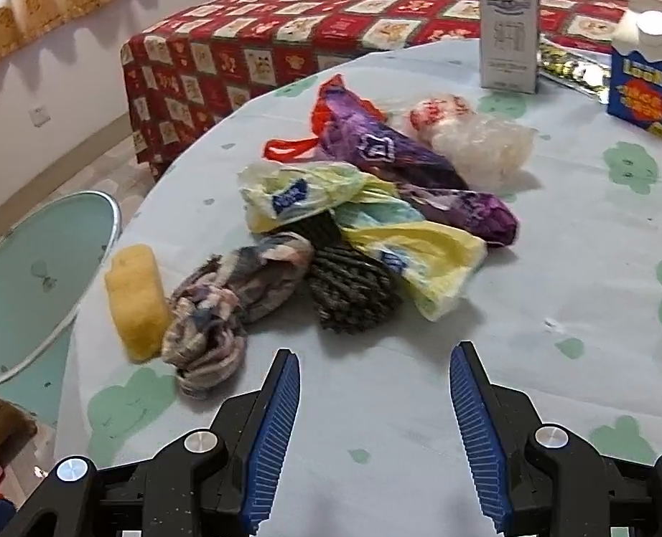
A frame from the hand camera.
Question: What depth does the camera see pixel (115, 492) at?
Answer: 7.0 centimetres

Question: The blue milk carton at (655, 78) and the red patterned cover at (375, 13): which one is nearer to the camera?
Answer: the blue milk carton

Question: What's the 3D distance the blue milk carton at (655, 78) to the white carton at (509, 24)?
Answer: 13.9 centimetres

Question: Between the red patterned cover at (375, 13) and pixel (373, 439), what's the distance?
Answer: 67.1 centimetres

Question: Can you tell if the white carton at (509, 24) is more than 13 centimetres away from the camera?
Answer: yep

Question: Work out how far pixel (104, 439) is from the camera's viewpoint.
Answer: 18.6 centimetres

